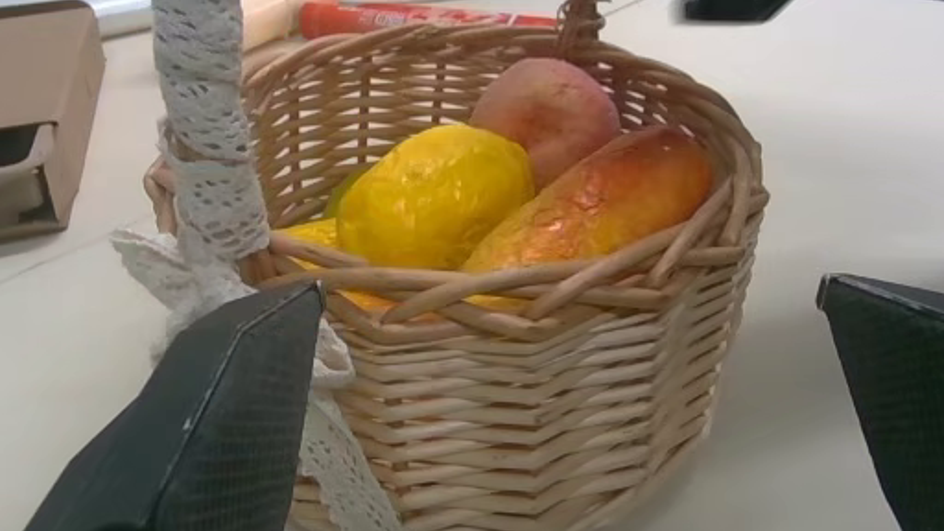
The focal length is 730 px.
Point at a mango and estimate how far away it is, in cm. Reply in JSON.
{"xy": [644, 183], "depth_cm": 19.1}
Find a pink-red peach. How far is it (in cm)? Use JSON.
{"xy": [541, 104], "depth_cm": 24.9}
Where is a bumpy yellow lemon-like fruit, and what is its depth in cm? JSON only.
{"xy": [419, 211], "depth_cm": 21.0}
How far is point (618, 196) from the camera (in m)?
0.187
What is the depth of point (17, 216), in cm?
33.6
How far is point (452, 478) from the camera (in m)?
0.176
